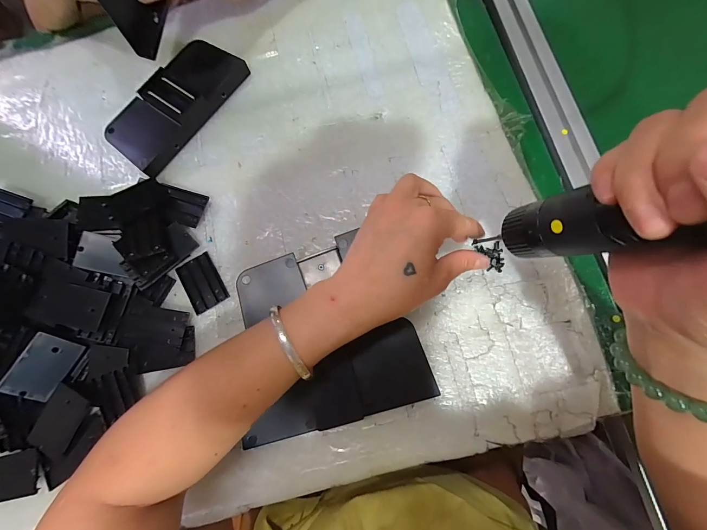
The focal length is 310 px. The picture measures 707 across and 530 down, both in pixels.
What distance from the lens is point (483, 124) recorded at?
0.336 m

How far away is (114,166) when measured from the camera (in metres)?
0.344

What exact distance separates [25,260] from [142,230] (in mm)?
103

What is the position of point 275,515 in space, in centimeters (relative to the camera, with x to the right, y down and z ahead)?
(-8.6, 27.6, 34.2)

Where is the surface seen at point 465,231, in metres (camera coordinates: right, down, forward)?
(0.081, -0.025, 0.225)

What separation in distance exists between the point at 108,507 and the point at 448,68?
472 mm

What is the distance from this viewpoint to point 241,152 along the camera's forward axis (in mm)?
342

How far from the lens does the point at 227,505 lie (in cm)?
26.3

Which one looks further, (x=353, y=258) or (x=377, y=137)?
(x=377, y=137)

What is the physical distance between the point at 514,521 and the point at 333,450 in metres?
0.213

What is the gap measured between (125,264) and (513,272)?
373 millimetres

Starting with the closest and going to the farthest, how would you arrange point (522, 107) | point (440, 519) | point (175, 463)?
1. point (175, 463)
2. point (440, 519)
3. point (522, 107)

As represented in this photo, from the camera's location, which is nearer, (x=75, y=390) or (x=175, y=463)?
(x=175, y=463)

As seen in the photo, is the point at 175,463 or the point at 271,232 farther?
the point at 271,232

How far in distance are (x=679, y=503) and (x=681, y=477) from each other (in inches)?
1.21

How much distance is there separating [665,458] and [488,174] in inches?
10.01

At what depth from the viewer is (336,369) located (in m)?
0.253

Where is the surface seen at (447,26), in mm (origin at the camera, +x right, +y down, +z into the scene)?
(113, -286, 373)

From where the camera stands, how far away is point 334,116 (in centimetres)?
35.0

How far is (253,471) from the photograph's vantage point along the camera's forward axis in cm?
26.7

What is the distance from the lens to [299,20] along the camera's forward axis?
387mm

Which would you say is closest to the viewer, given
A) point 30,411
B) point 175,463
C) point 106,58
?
point 175,463

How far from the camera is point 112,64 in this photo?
387 mm
